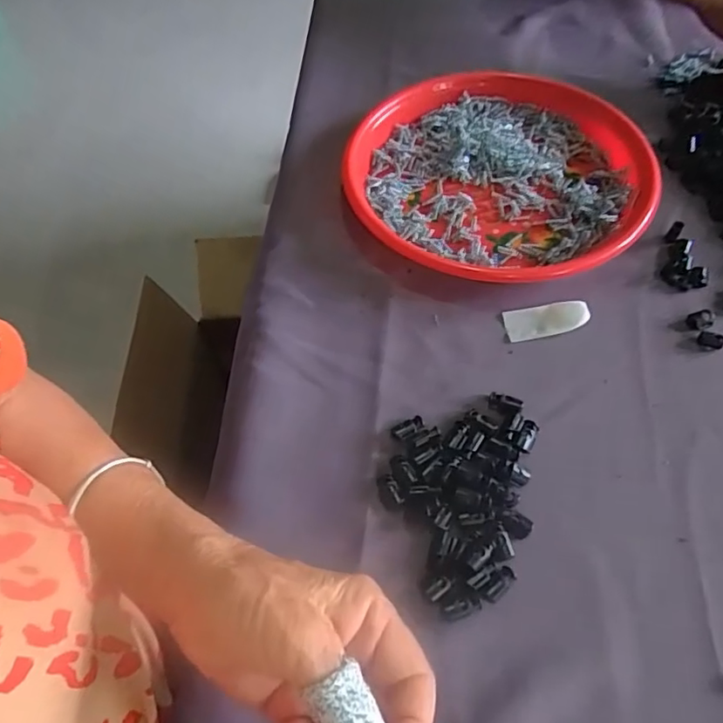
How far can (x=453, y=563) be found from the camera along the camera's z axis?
304 mm

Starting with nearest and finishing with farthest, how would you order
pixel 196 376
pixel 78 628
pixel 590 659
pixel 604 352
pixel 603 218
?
1. pixel 78 628
2. pixel 590 659
3. pixel 604 352
4. pixel 603 218
5. pixel 196 376

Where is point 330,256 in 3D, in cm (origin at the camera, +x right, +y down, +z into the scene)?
(-2.4, -8.3, 44.1)

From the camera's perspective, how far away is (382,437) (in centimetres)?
35.4

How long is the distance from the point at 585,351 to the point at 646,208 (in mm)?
123

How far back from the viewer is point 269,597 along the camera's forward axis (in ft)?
0.714

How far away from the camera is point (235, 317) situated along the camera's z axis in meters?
0.796

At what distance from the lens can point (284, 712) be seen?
238mm

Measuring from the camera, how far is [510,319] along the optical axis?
396mm

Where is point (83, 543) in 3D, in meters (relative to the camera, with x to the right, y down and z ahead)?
(-0.124, 0.081, 0.247)

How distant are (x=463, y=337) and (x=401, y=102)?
23.2 centimetres

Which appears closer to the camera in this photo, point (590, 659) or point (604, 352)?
point (590, 659)

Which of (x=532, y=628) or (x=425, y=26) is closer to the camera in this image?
(x=532, y=628)

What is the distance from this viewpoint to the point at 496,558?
30.7 cm

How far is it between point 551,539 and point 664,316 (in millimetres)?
184

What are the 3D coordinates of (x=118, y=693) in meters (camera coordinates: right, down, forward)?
(-0.113, 0.155, 0.257)

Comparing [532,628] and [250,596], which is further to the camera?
[532,628]

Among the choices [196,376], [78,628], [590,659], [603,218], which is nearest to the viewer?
[78,628]

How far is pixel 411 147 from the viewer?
49.0 centimetres

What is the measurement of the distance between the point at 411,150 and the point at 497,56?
0.209m

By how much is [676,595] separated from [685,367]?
0.147 m

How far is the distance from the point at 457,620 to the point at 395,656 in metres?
0.075

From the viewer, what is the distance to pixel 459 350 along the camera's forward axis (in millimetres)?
390
